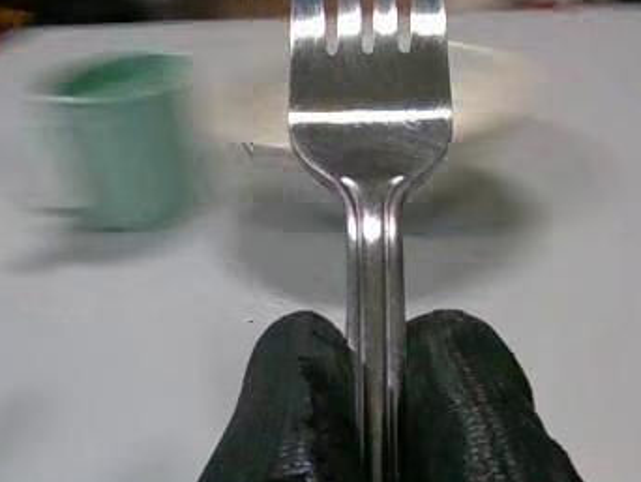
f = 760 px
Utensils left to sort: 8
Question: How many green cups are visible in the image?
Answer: There is one green cup visible.

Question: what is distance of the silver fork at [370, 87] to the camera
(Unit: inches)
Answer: 4.8

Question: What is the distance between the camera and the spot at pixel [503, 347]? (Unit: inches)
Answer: 3.3

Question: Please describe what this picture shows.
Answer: A shiny metal fork is held upright between two dark gripper fingers, with a blurred green cup and a pale round object on a white surface behind it.

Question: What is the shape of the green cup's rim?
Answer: Round

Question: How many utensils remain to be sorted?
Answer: There are 8 utensils left to sort.

